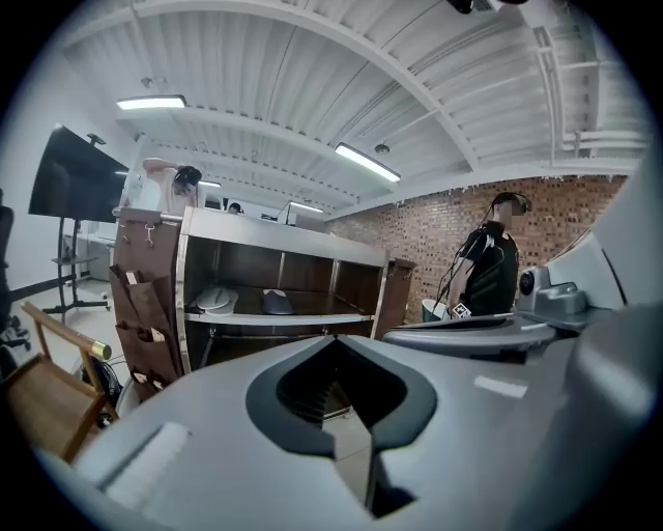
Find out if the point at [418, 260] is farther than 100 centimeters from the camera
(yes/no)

Yes

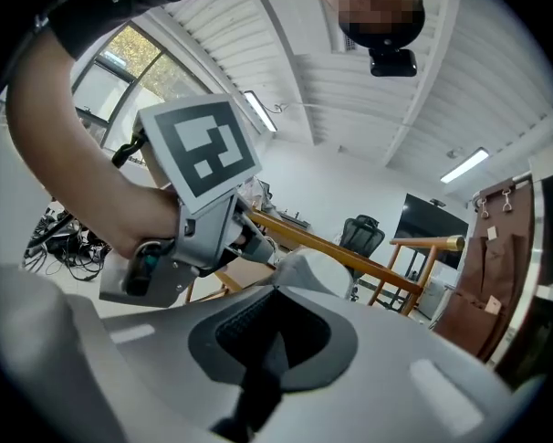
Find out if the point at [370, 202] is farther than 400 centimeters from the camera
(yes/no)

No

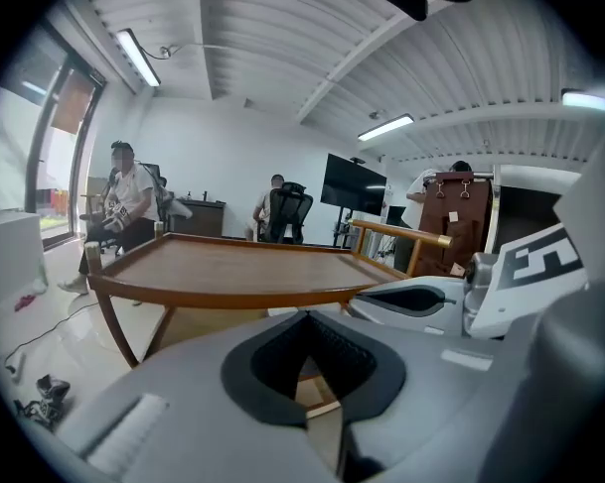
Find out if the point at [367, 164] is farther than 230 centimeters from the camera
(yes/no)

Yes

